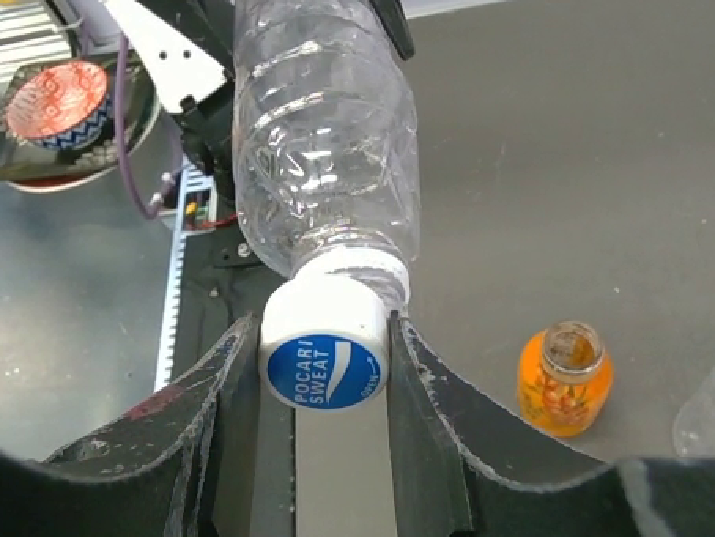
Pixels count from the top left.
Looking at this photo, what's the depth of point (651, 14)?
That's 695 mm.
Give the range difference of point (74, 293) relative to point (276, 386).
525 mm farther.
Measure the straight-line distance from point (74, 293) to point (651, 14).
~703 mm
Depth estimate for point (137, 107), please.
It's roughly 693 mm from the lens.
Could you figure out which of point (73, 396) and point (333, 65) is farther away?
Point (73, 396) is farther.
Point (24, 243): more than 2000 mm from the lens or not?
no
